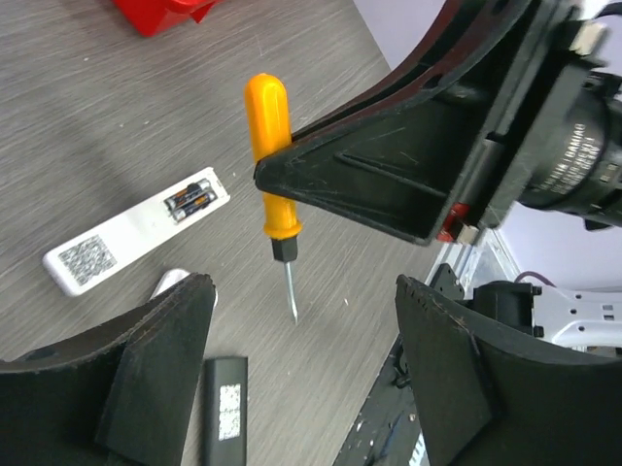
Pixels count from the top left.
Before grasping the screwdriver, does the gripper need to go left? yep
Advance the TCP 24 mm along its approach direction: would it remain short of the screwdriver? yep
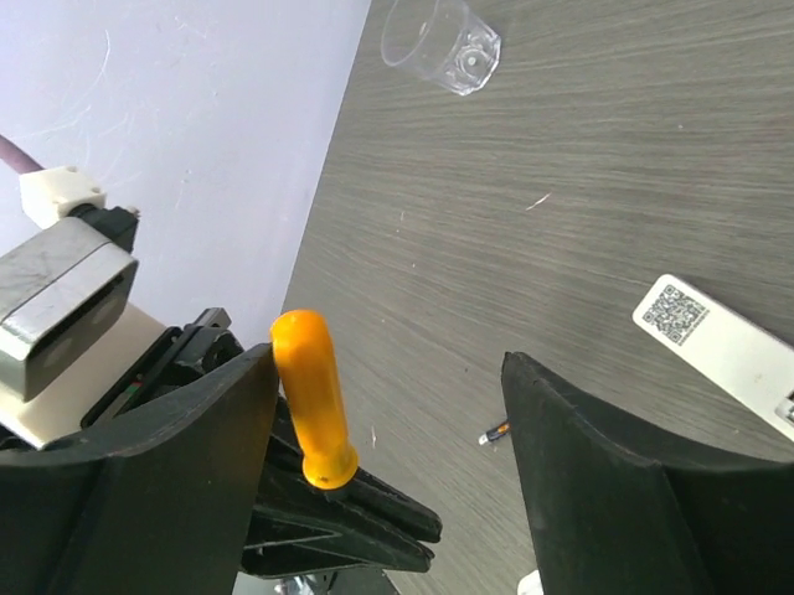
Before grasping the orange-handled pick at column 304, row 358, does the gripper need to go left? yep
